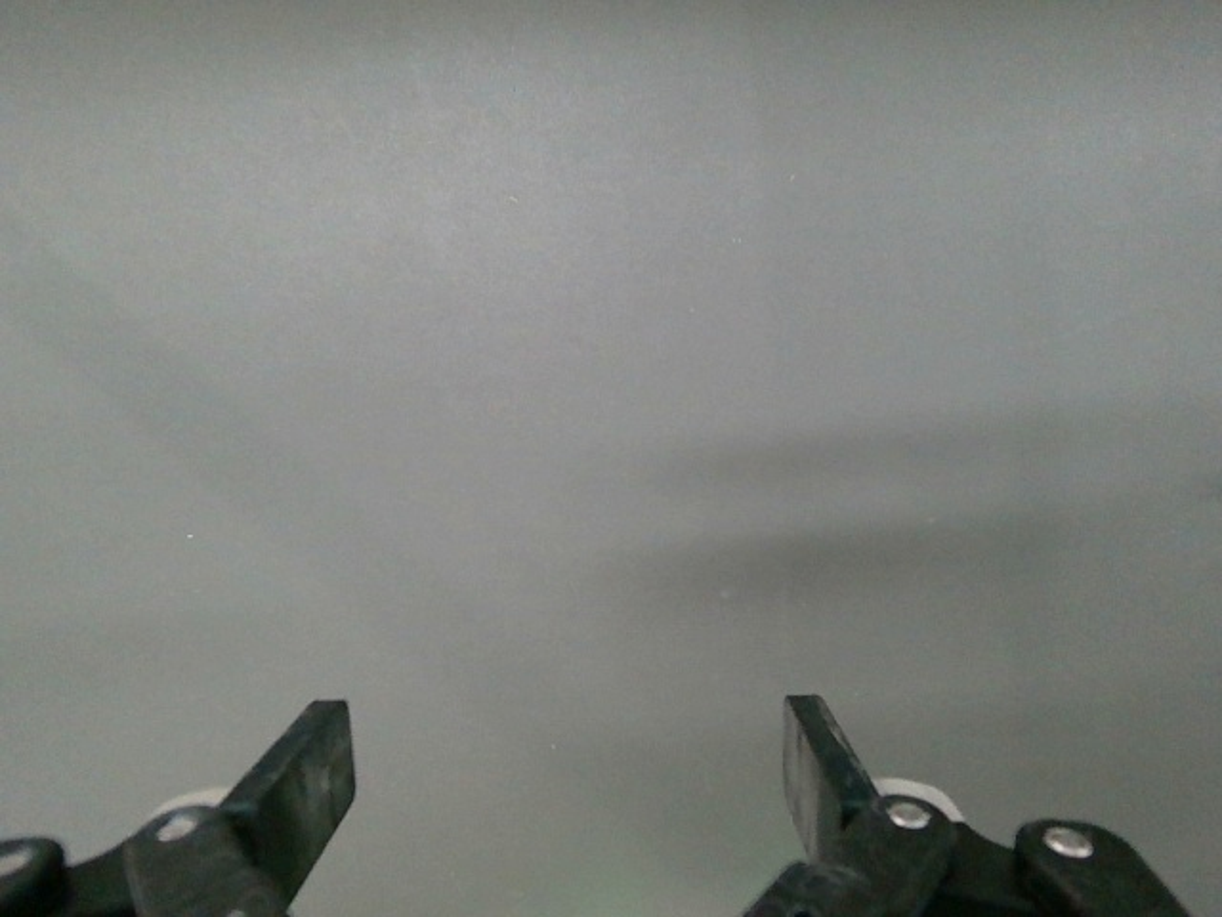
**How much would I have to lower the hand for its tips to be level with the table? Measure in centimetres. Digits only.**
36.5

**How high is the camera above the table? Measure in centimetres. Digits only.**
50.9

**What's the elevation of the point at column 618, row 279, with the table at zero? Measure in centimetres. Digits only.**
0.0

